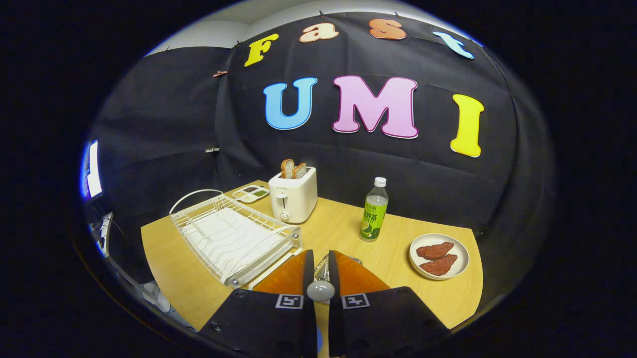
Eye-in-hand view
Between the small tray near x=251, y=194 and the point at x=237, y=150, how much farther out is the latter in centimetres? No need to be exact. Just the number. 21
Between the green bottle near x=373, y=214 and the white toaster near x=293, y=201, how much farther out is the latter in centimetres? No need to be exact. Just the number. 8
Between the spoon near x=321, y=286 and the wooden table near x=348, y=223, how much farther out is the latter in centimetres? No need to be exact. Just the number. 46
Between the point at x=431, y=131 and the point at x=301, y=64, how much farther out is the latter in centimetres? No need to be exact. Just the number. 8
Between the point at x=275, y=237 and the point at x=246, y=94, how much farther out is the latter in centimetres? No need to be exact. Just the number. 31
